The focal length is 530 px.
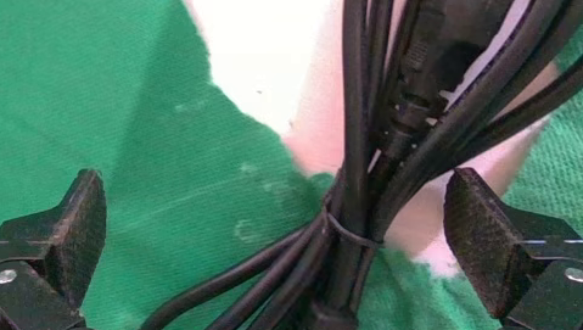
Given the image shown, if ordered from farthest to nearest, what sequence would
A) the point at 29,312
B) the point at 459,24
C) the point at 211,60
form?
the point at 211,60 → the point at 459,24 → the point at 29,312

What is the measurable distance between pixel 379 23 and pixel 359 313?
10.4 centimetres

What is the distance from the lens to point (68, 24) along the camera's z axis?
7.09 inches

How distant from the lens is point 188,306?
188 mm

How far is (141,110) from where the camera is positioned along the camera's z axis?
185mm

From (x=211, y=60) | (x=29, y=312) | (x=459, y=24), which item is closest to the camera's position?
(x=29, y=312)

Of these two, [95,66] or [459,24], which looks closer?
[459,24]

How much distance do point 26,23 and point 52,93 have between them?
26 millimetres

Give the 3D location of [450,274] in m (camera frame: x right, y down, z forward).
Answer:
(0.052, 0.036, 0.182)

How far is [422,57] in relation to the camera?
0.136 m

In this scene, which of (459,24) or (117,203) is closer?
(459,24)

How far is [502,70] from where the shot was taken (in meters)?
0.129

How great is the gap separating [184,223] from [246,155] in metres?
0.038

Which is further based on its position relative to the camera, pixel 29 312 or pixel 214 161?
pixel 214 161

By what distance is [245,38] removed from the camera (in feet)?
0.561

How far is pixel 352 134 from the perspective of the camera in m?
0.145

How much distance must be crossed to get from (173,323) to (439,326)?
0.326 feet

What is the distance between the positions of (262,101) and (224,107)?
1.4 cm

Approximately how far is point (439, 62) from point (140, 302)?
0.490 feet

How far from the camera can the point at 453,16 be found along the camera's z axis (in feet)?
0.422

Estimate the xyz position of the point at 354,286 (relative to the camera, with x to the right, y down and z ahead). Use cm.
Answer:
(1.8, 3.5, 15.7)

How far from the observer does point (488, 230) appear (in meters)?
0.134

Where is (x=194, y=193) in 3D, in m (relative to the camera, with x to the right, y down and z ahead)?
(-0.036, 0.010, 0.192)
